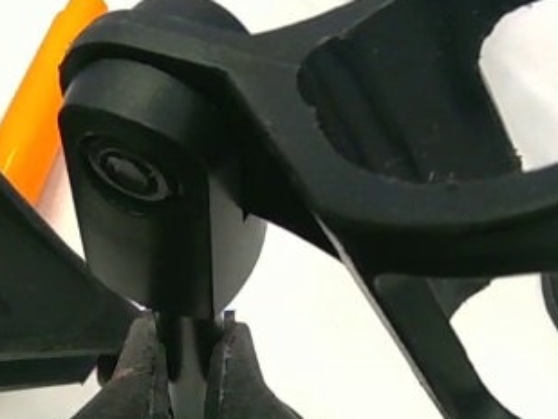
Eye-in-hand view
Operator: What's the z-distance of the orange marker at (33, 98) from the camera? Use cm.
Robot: 37.7 cm
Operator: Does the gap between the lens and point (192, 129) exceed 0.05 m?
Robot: yes
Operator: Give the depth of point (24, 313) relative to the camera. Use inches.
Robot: 6.6 in
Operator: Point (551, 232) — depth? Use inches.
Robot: 2.5 in
